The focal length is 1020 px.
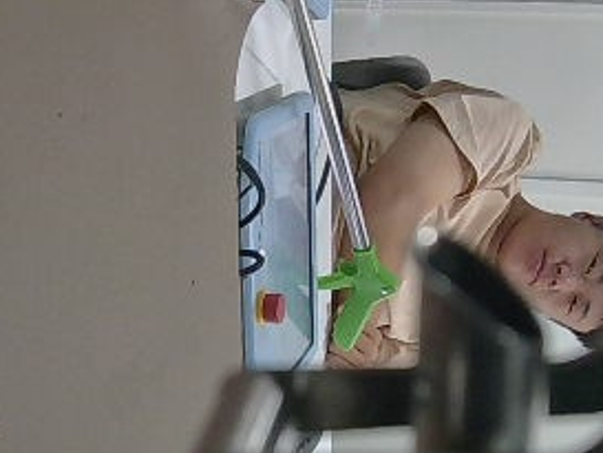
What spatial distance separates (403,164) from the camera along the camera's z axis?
1.436 meters

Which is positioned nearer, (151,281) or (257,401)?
(257,401)

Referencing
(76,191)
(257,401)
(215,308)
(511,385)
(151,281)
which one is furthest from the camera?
(215,308)

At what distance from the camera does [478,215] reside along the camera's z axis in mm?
1519

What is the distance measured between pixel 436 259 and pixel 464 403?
0.024 meters

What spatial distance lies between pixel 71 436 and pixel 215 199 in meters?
0.196

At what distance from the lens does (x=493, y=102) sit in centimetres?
150.6

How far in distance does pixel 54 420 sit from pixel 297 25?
24.05 inches

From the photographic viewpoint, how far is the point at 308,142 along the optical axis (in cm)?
108.5

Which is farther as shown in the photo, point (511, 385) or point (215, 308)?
point (215, 308)

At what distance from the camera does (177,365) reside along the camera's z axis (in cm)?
55.2

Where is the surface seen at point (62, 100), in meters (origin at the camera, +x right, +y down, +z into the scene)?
(-0.095, -0.050, 0.412)

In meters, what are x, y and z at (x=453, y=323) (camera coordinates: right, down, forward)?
(0.025, 0.016, 0.165)

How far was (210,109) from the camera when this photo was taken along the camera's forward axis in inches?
22.68

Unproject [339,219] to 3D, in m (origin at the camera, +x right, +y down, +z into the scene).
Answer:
(0.048, -0.008, 1.289)

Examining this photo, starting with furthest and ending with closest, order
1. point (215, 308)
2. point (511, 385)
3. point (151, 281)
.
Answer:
1. point (215, 308)
2. point (151, 281)
3. point (511, 385)

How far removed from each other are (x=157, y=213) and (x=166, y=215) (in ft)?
0.034

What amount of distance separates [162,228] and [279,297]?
425 mm

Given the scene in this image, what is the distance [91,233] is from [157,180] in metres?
0.074

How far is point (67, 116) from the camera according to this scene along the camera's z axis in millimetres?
415

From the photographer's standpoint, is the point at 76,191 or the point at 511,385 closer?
the point at 511,385

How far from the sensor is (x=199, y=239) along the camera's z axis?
571 millimetres

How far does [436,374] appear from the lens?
16.9 cm
